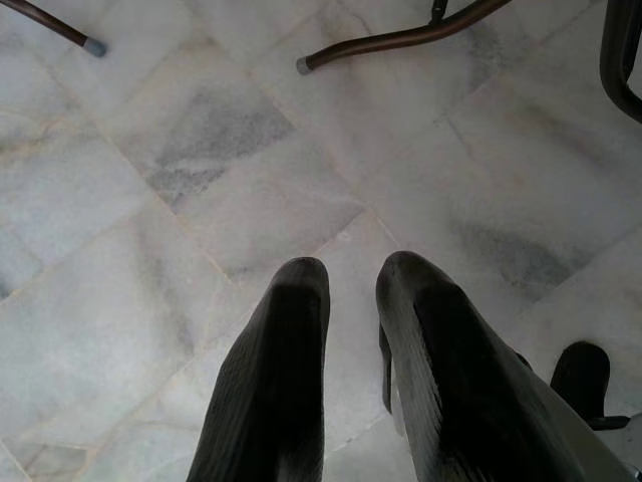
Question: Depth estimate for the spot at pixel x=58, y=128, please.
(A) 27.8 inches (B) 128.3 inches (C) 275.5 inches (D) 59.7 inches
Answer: A

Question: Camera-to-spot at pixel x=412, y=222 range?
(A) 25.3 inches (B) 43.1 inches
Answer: A

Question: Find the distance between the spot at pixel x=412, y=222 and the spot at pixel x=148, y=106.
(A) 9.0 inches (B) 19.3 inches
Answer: B

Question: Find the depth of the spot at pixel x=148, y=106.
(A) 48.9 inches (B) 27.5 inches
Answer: B

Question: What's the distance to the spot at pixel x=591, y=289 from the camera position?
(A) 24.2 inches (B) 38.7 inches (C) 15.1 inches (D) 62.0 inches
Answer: A

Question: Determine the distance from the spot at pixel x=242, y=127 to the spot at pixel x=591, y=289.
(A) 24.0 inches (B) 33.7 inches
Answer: A

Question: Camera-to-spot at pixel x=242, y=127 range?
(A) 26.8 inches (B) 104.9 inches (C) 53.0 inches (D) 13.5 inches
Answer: A

